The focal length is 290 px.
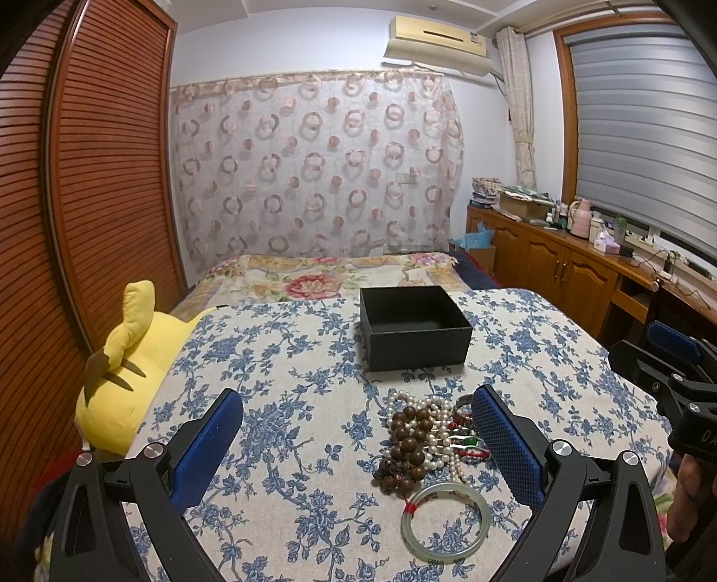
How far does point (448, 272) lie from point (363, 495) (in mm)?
1313

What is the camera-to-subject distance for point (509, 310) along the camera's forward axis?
1.570 feet

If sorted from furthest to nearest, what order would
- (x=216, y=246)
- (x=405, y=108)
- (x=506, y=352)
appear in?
(x=216, y=246) > (x=405, y=108) > (x=506, y=352)

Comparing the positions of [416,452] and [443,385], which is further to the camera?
[443,385]

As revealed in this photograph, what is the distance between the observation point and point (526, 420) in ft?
0.249

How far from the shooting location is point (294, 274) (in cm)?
141.3

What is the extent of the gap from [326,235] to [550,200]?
1.746 meters

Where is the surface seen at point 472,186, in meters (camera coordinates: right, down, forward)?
(0.992, -0.928, 2.241)

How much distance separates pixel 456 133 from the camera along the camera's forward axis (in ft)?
6.559

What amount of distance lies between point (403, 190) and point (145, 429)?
2.237 m

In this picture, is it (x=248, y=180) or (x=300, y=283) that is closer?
(x=300, y=283)

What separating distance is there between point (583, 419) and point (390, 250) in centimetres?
217.0

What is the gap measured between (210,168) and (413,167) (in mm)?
1583

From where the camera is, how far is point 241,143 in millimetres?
1812

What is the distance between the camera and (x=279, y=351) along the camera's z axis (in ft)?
1.237

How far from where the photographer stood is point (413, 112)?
1909mm

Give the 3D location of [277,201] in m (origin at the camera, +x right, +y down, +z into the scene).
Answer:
(-0.612, -0.689, 2.047)

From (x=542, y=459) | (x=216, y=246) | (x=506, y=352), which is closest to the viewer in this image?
(x=542, y=459)

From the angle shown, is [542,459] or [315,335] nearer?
[542,459]

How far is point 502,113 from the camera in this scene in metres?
1.962

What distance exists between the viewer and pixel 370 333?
1.039 feet

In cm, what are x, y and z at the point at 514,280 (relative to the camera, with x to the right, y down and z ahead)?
(107.3, -8.4, 176.2)

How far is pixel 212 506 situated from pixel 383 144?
227.7 centimetres
